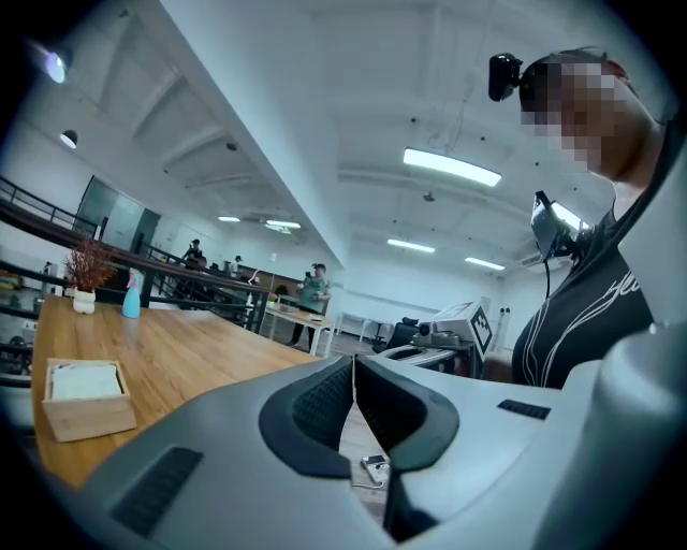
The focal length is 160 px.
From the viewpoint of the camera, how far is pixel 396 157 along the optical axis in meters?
2.475

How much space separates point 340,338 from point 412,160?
14.874ft

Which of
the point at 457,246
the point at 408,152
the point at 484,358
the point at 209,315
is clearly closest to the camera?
the point at 484,358

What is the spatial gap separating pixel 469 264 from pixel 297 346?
5811mm

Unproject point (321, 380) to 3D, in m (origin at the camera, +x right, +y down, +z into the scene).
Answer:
(-0.016, 0.058, 0.079)

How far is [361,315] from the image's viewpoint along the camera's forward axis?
5.295 metres

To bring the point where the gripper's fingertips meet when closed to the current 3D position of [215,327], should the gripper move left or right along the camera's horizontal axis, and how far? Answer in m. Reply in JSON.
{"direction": "left", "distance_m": 0.795}

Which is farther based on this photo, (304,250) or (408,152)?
(304,250)

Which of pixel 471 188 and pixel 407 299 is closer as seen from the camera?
pixel 471 188

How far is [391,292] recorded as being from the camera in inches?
206.82

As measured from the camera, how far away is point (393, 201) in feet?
11.640

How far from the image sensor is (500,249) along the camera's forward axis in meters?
3.802

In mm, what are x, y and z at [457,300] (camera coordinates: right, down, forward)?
(3548, 844, 4827)

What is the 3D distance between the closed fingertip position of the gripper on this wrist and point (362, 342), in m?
5.109

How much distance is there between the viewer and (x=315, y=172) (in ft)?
7.421

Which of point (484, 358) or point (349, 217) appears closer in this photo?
point (484, 358)

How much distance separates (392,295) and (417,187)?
11.157ft

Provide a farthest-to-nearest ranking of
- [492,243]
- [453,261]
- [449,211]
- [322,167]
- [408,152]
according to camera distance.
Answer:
[453,261] → [492,243] → [449,211] → [322,167] → [408,152]

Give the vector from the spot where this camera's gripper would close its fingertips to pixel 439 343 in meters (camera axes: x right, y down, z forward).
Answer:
(0.111, 0.039, 0.084)

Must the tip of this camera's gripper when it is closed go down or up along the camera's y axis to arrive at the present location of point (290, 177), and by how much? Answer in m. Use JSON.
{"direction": "up", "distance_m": 1.226}

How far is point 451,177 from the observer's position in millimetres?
2479

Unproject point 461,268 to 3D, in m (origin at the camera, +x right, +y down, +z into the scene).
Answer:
(3.769, -0.237, 4.974)

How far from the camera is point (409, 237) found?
4872 mm

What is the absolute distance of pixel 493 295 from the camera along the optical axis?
460.1cm

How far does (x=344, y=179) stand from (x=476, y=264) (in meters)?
5.122

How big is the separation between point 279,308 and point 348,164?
2.947m

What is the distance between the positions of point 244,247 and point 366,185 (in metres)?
5.402
